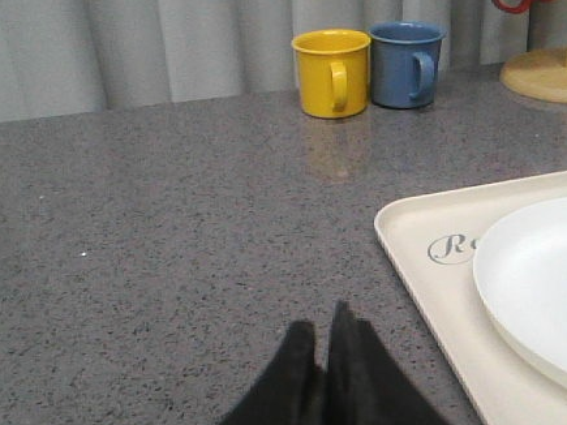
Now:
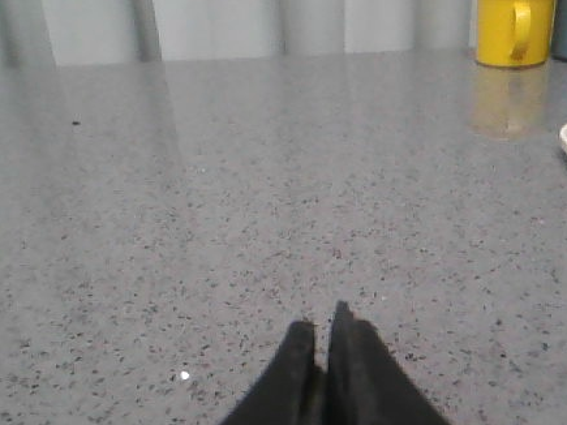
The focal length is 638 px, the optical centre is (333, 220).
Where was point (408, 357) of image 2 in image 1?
out of view
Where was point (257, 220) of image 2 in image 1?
[86, 368]
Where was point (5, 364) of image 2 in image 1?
out of view
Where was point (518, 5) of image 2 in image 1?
[333, 65]
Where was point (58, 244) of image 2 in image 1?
out of view
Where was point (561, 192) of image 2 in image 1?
[376, 292]
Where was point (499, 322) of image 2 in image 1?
out of view
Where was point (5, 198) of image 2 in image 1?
out of view
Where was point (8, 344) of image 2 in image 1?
out of view
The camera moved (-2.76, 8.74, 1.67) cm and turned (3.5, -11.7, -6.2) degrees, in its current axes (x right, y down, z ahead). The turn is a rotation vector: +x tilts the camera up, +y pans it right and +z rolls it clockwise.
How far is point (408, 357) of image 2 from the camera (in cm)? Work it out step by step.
Same point in image 1: out of view, so can't triangulate
Estimated depth ≈ 22.9 cm
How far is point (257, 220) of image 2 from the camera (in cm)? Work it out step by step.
Same point in image 1: (86, 368)
Lens distortion: small
With the camera's turn undone = (86, 368) rotated by (-3.5, 11.7, 6.2) degrees = (208, 380)
Disparity in y = 380 - 220 = 160 px
Pixels from centre = 380 - 220 = 160 px
Depth = (focal length * move down - pixels from centre * move ahead) / disparity = (638 * 8.74 - 160 * 1.67) / 160 = (5576.12 - 267.2) / 160 = 5308.92 / 160 = 33.2 cm
